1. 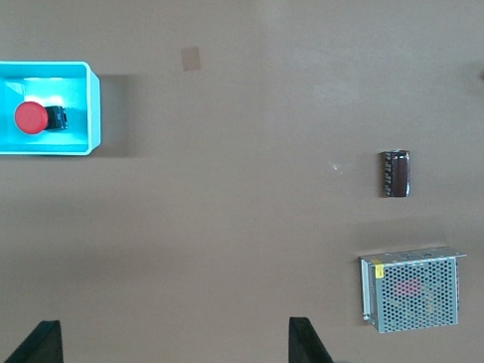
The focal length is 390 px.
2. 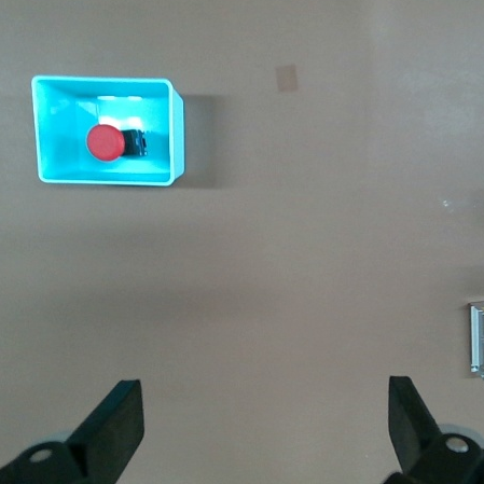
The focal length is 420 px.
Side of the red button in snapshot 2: left.
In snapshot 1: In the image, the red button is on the left.
